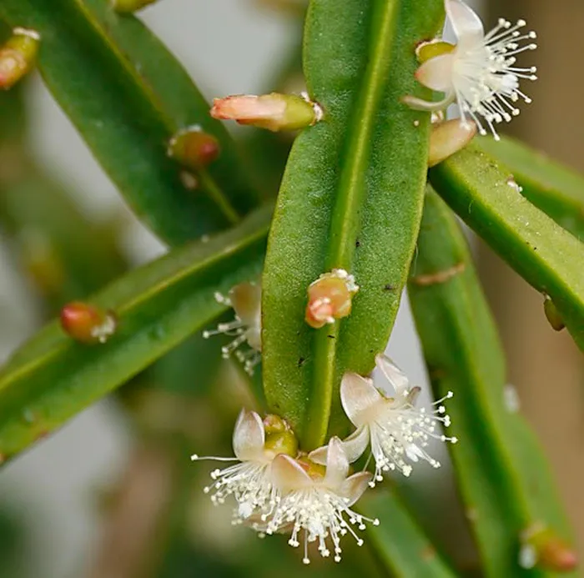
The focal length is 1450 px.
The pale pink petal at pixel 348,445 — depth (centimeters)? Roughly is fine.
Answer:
14
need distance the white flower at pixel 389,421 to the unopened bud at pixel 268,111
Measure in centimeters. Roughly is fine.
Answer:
3
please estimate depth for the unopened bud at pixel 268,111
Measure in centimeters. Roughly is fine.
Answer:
14
